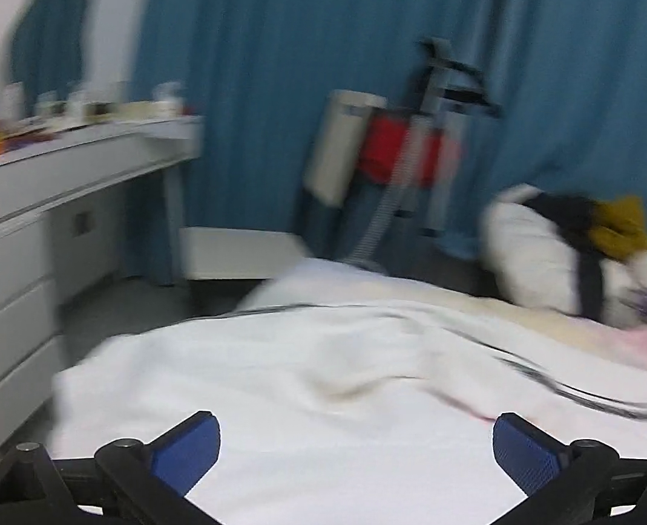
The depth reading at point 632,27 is 4.2 feet.
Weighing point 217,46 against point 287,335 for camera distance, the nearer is point 287,335.
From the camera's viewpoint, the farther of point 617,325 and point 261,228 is point 261,228.
